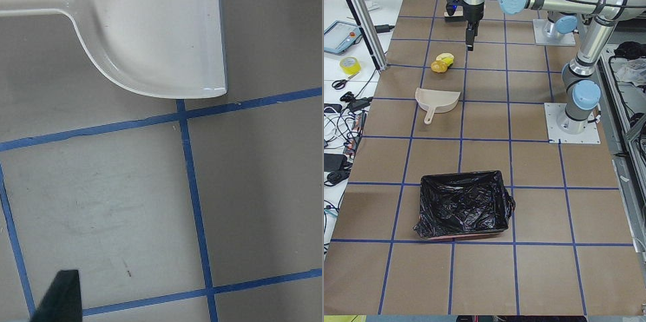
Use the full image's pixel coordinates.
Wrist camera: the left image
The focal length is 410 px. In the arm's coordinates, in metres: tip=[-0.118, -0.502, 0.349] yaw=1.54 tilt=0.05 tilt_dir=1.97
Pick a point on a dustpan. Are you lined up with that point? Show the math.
Dustpan: pixel (148, 27)
Spot straight below the gripper: (176, 151)
Error right in the image: about -0.031 m
Error up in the image: about 0.147 m
Image right, in the arm's axes = (cos(yaw), sin(yaw)) = (cos(1.54), sin(1.54)) = (0.031, 1.000)
Image up, in the arm's axes = (-sin(yaw), cos(yaw)) = (-1.000, 0.031)
Move = error right * image right + error up * image up = -0.031 * (0.031, 1.000) + 0.147 * (-1.000, 0.031) = (-0.148, -0.026) m
Goal = tip + move = (-0.118, -0.502) + (-0.148, -0.026) = (-0.266, -0.528) m
Distance to move = sqrt((-0.148)^2 + (-0.026)^2) = 0.150 m
Lined up (within 0.02 m)? 0.150 >= 0.02, so no
